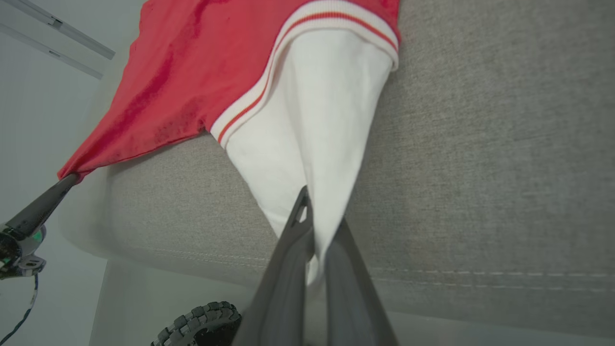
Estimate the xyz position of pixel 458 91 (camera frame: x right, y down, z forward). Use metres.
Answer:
(0.064, -0.034, 0.099)

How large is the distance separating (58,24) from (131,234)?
1085mm

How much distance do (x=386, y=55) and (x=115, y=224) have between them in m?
0.372

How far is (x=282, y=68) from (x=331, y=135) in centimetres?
5.0

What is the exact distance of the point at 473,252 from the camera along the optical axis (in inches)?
3.70

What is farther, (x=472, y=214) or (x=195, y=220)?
(x=195, y=220)

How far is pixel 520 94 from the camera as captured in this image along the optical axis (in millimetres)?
87

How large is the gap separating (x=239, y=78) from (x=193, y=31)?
115mm

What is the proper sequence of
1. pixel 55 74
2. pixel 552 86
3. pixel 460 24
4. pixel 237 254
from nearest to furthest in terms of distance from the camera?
pixel 552 86 < pixel 460 24 < pixel 237 254 < pixel 55 74

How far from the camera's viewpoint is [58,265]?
0.717 meters

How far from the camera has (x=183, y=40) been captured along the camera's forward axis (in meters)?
0.235

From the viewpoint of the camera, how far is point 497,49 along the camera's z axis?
9.2cm

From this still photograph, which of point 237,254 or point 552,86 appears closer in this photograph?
point 552,86

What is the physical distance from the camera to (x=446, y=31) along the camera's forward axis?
104 millimetres

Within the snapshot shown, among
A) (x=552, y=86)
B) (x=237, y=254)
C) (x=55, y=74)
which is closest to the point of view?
(x=552, y=86)

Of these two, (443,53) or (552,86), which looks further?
(443,53)

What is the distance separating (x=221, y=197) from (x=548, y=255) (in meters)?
0.184

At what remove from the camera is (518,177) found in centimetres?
8.6

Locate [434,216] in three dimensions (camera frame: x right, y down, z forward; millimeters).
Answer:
(55, 19, 102)

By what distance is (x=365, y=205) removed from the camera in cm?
11.8

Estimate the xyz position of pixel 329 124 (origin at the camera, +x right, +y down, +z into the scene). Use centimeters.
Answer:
(0.9, -1.9, 9.3)

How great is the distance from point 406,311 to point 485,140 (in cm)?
8.5

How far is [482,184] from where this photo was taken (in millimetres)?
92
